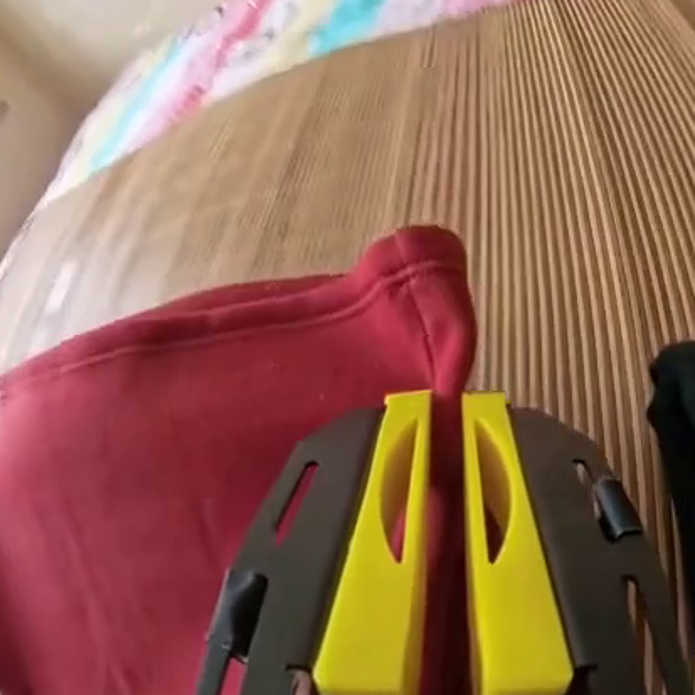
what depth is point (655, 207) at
280 mm or so.

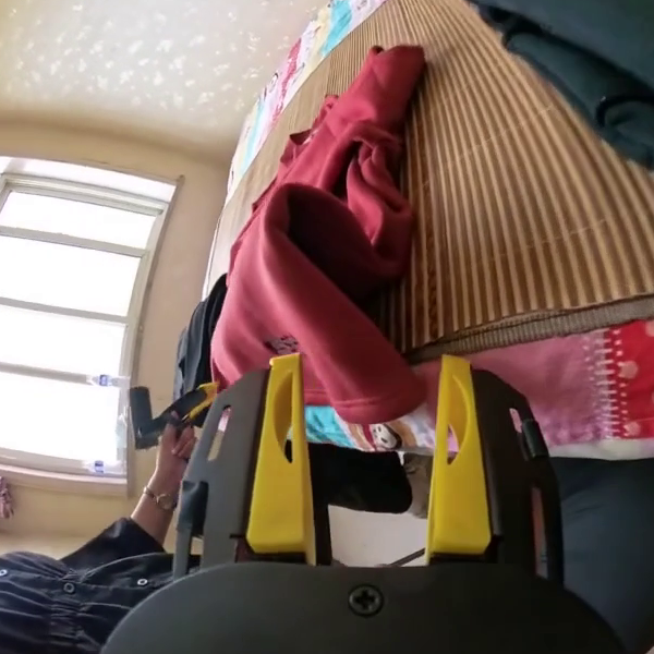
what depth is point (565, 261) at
130 mm or so.

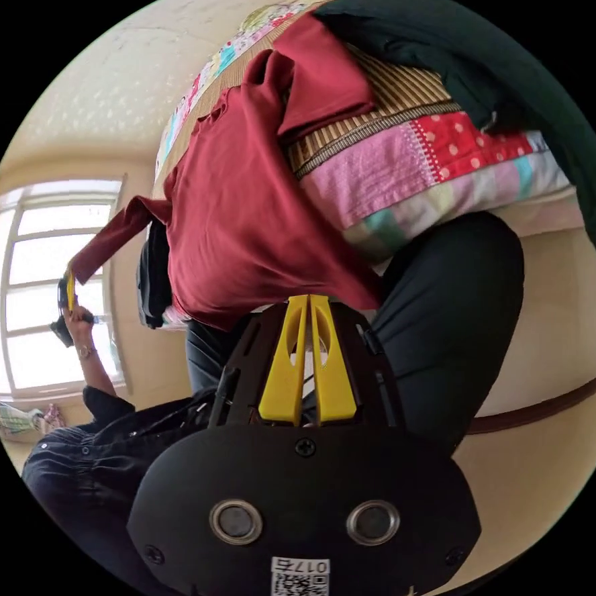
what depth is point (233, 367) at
74 mm or so.

